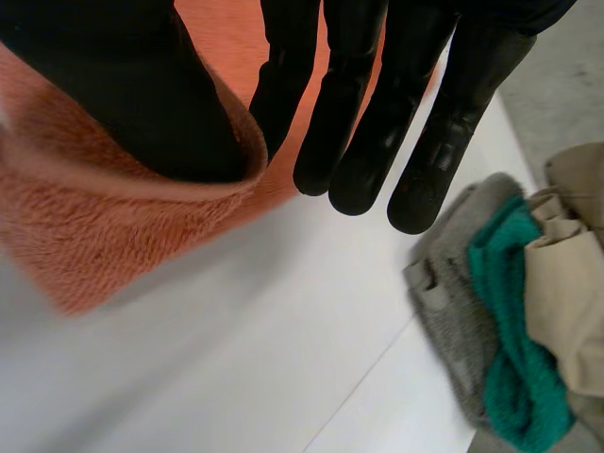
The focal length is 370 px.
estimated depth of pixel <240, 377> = 7.7 inches
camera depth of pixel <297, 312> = 9.1 inches
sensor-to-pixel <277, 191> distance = 9.5 inches
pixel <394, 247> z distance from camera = 12.2 inches
